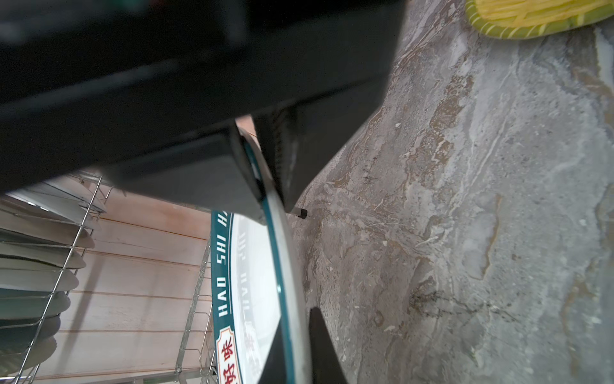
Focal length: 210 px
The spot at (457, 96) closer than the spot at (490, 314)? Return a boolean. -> False
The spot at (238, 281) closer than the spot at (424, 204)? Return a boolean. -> True
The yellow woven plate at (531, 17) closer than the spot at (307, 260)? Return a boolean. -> True
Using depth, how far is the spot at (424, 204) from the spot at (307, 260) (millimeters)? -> It comes to 183 mm.
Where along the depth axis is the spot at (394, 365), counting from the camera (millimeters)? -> The camera is 201 mm from the spot at (394, 365).
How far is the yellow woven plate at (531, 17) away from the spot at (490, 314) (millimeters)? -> approx 238 mm
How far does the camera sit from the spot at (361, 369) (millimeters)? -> 223 mm, roughly.
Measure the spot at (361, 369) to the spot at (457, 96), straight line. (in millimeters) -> I get 286 mm.
